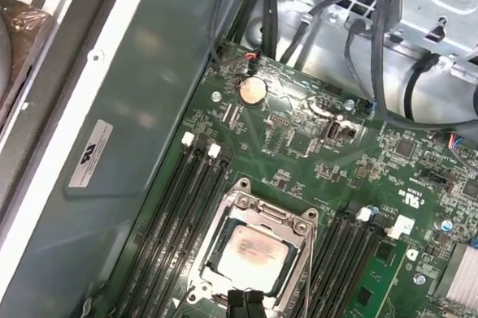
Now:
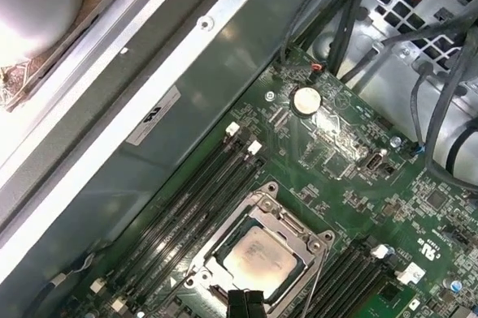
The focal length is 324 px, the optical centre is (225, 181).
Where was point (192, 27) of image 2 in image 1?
[85, 62]
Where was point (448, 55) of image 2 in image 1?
[373, 8]
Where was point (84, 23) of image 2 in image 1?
[20, 78]
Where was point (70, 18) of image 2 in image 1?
[4, 78]
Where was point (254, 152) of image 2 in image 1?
[215, 155]
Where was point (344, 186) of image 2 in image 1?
[313, 162]
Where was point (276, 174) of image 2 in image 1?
[245, 169]
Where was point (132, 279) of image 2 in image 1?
[136, 311]
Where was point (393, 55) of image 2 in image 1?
[324, 22]
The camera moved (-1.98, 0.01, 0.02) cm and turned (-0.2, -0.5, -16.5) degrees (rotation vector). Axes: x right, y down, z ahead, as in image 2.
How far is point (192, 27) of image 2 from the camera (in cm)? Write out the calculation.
Match in image 1: (85, 62)
Lens distortion: small
Corrected for the turn = (85, 62) rotated by (0.2, 0.5, 16.5) degrees = (128, 27)
Shift in x = 128 − 192 = -64 px
Pixels from centre = 128 − 225 = -97 px
Depth = (focal length × move right − pixels from centre × move ahead) ÷ shift = (324 × (-1.98) − (-97) × 0.02) ÷ (-64) = (-641.52 − (-1.94)) ÷ (-64) = -639.58 ÷ (-64) = 10.0 cm
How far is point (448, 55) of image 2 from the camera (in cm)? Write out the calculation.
Match in image 1: (373, 8)
Lens distortion: small
Corrected for the turn = (373, 8) rotated by (0.2, 0.5, 16.5) degrees = (420, 56)
Shift in x = 420 − 448 = -28 px
Pixels from centre = 420 − 225 = 195 px
Depth = (focal length × move right − pixels from centre × move ahead) ÷ shift = (324 × (-1.98) − 195 × 0.02) ÷ (-28) = (-641.52 − 3.9) ÷ (-28) = -645.42 ÷ (-28) = 23.1 cm
